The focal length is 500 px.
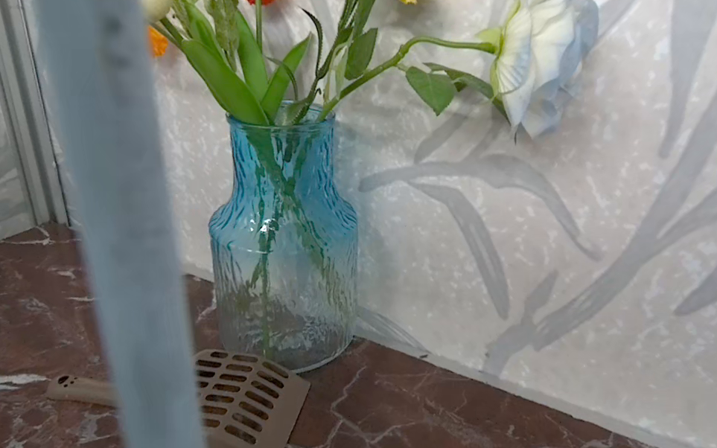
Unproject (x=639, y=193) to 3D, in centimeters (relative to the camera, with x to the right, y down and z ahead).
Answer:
(20.9, -2.1, 34.9)

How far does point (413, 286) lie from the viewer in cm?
47.5

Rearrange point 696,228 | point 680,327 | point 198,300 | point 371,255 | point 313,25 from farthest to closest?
point 198,300
point 371,255
point 313,25
point 680,327
point 696,228

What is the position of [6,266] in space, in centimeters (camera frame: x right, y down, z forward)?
(-37.3, 4.1, 58.5)

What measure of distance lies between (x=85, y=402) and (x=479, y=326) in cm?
32.3

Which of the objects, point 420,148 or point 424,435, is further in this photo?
point 420,148

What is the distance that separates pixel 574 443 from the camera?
0.367m

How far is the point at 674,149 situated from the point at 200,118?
442 mm

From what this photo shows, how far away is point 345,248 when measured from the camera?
422 mm

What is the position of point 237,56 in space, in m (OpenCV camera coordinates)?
(-0.094, -0.126, 0.413)

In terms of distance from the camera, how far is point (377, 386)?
42.2 cm

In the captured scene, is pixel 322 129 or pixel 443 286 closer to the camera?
pixel 322 129

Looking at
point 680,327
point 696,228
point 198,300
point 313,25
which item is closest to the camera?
point 696,228

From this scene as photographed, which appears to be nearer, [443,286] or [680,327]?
[680,327]

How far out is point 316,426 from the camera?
38.8 cm

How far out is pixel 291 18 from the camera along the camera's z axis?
446mm

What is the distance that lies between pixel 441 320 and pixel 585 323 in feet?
0.426

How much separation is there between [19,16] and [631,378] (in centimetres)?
72.6

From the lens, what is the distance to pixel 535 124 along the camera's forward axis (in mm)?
300

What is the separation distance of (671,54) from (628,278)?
15.8 cm

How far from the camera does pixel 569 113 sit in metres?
0.356

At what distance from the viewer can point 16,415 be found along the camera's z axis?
1.325ft

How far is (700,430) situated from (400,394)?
243 millimetres
